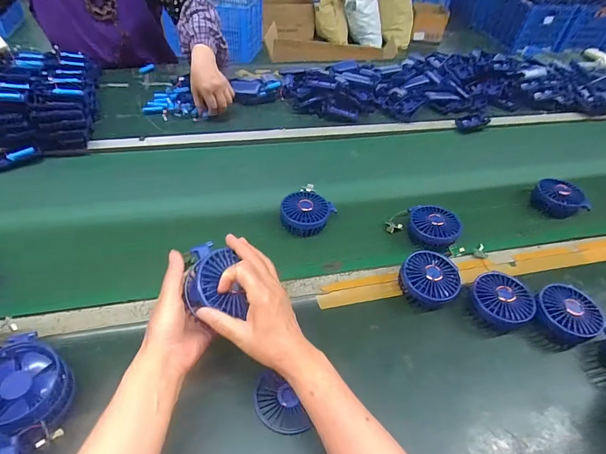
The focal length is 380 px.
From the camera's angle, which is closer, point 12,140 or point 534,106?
point 12,140

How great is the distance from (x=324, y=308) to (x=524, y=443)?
297mm

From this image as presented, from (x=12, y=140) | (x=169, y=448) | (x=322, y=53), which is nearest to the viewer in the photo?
(x=169, y=448)

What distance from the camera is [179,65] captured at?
1.113 meters

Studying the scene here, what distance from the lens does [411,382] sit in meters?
0.507

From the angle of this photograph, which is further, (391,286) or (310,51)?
(310,51)

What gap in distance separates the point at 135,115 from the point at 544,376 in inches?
36.65

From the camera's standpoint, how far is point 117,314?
1.755 ft

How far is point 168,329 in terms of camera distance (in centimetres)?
38.6

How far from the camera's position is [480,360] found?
53.9 cm

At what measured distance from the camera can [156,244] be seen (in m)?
0.757

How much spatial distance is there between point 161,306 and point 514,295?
488 millimetres

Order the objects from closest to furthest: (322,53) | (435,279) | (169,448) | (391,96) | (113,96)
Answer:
1. (169,448)
2. (435,279)
3. (113,96)
4. (391,96)
5. (322,53)

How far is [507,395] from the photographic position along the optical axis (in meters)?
0.511

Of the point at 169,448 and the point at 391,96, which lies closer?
the point at 169,448

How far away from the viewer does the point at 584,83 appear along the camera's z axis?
110.6cm

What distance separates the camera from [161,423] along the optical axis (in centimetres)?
34.5

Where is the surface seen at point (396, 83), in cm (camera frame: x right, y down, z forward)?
(25.9, -40.2, 108.5)

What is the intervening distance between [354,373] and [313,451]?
0.125 m

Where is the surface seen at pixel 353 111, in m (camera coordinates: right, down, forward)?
(0.126, -0.295, 0.980)

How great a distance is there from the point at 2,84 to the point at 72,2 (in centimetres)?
34.4

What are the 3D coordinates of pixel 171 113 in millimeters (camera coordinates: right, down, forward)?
(-314, -270, 896)

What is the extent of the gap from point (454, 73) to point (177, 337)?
1077 mm
